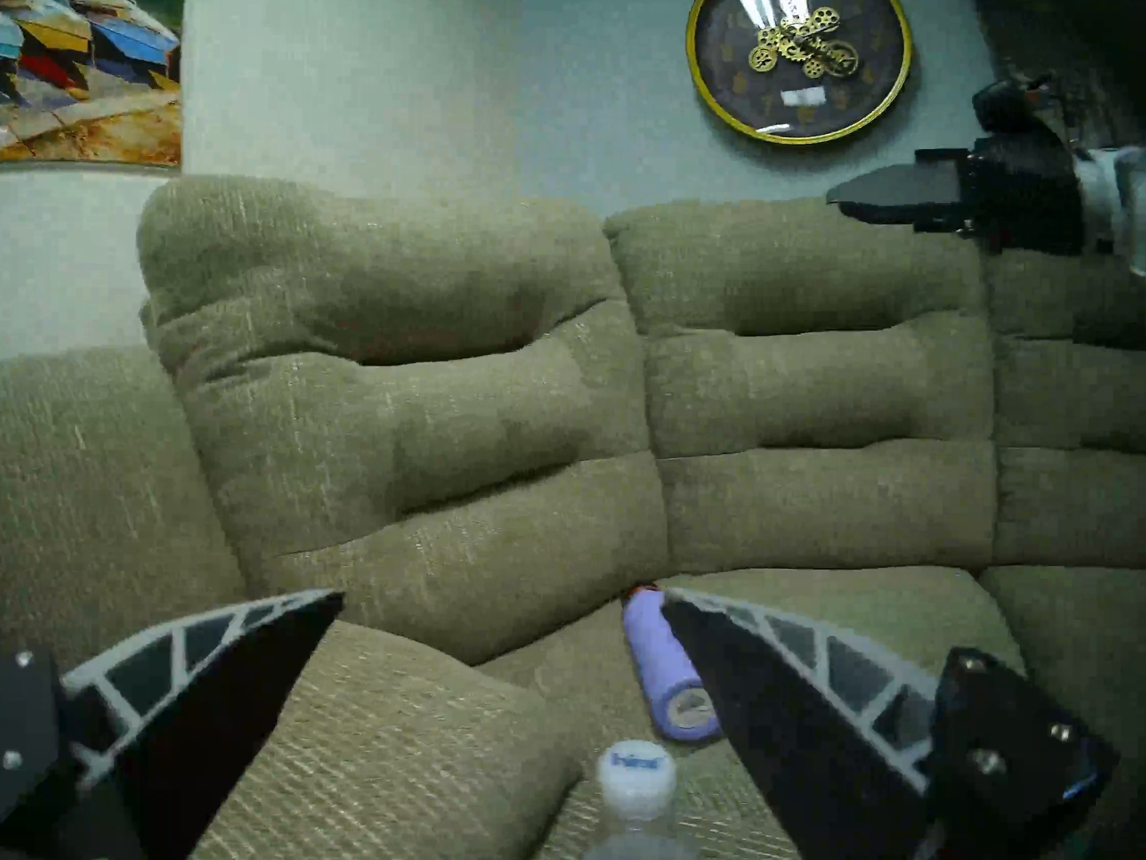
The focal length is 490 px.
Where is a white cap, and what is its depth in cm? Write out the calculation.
Location: (637, 771)
Edge pixels: (636, 740), (636, 820)
Size in pixels = 820 - 740 = 80 px
Real size ≈ 3.4 cm
Distance = focal length × real size / size in pixels = 490 × 3.4 / 80 = 20.8 cm
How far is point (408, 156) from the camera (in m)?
1.212
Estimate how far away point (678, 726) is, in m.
0.430
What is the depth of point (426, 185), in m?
1.269
